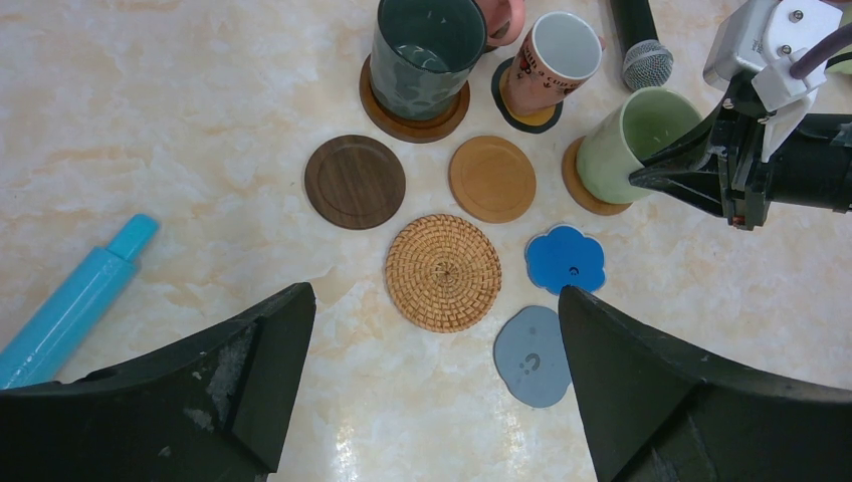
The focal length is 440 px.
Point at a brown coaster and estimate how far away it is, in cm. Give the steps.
Location: (442, 265)
Opposite edges: (391, 248), (494, 299)
Apparent span = √((494 − 391)² + (299 − 248)²) = 115 px
True span ≈ 10.6 cm
Distance = focal length × true span ÷ apparent span = 440 × 10.6 ÷ 115 = 40.6 cm
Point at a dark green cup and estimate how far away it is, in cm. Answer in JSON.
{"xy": [430, 30], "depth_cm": 39.1}
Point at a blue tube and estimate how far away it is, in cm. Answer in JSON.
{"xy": [36, 353], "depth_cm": 28.4}
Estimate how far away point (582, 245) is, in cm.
43.7
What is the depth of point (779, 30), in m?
0.210
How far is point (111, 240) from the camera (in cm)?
33.7
